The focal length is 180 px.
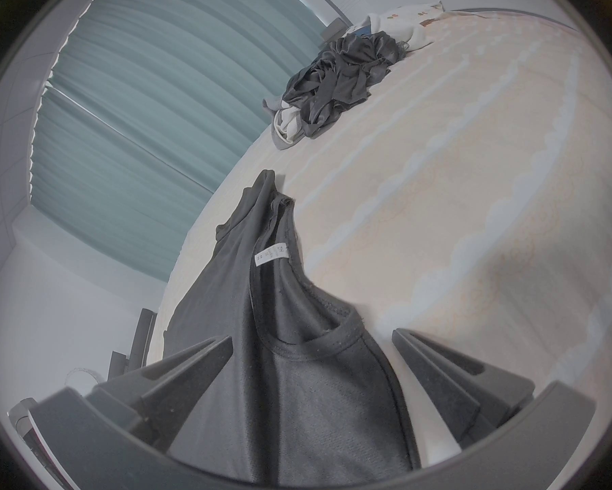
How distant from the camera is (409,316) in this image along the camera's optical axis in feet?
0.263

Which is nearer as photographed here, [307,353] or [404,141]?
[307,353]

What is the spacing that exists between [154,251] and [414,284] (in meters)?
2.598

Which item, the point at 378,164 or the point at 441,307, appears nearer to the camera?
the point at 441,307

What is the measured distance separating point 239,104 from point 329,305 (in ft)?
5.242

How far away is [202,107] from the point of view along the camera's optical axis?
1039 mm

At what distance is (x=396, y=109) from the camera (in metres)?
0.167

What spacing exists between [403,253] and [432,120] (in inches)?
5.48

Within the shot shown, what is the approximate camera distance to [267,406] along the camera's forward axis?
10.2 centimetres

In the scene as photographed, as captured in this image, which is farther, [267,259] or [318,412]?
[267,259]

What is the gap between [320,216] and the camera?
17.0 cm

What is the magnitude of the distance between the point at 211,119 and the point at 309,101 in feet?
4.451

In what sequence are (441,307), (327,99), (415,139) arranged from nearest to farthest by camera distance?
1. (441,307)
2. (415,139)
3. (327,99)

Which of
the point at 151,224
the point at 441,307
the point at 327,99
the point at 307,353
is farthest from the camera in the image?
the point at 151,224

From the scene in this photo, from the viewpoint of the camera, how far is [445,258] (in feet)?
0.259

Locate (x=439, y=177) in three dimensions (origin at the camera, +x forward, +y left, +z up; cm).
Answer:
(10.0, -9.2, 4.7)

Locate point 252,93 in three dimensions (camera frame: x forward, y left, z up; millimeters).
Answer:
(1078, 411, 1169)

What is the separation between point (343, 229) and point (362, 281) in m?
0.049

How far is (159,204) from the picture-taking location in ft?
4.759

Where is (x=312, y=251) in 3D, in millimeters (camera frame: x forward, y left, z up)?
(154, -6, -6)

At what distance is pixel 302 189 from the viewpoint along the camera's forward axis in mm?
224

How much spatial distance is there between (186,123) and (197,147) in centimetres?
22.2

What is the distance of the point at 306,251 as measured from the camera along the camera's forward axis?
16.0cm
